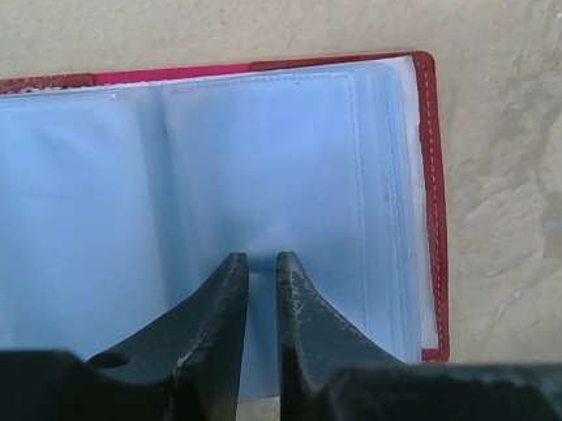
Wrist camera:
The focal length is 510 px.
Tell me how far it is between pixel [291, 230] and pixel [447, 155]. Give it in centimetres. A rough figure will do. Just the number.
6
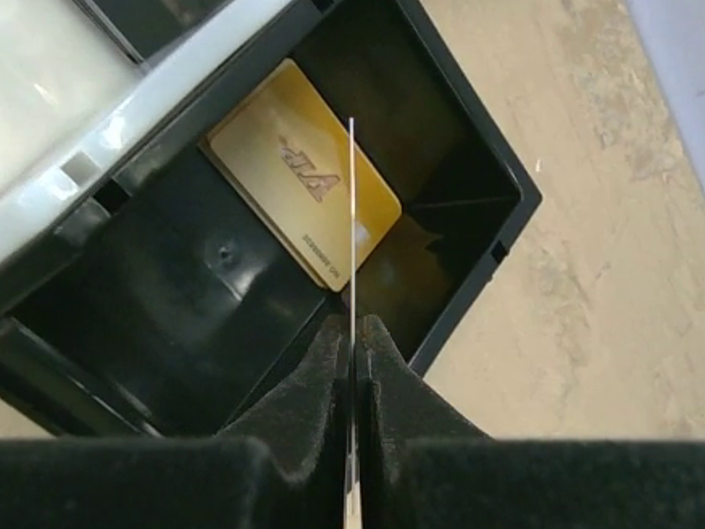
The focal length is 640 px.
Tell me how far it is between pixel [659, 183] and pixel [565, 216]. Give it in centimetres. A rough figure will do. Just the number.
11
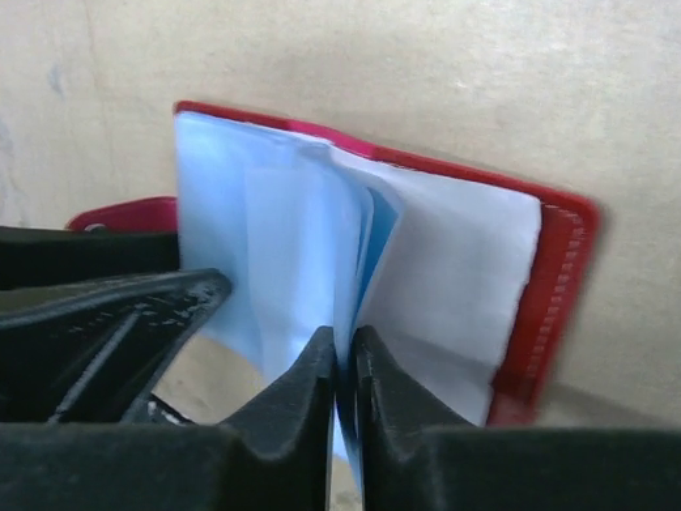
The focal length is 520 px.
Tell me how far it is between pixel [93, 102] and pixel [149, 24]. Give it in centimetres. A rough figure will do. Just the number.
7
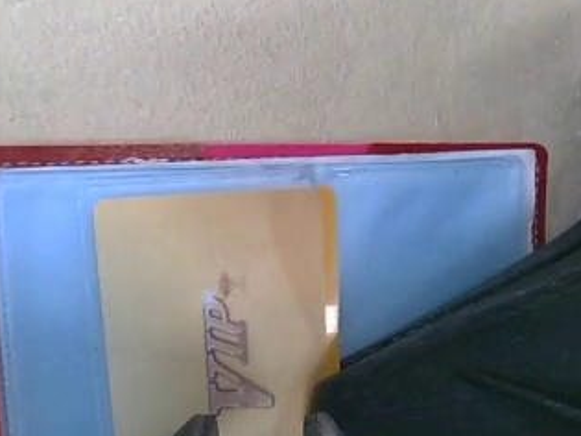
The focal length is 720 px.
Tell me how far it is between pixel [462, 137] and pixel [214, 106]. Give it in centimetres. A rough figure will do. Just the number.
7
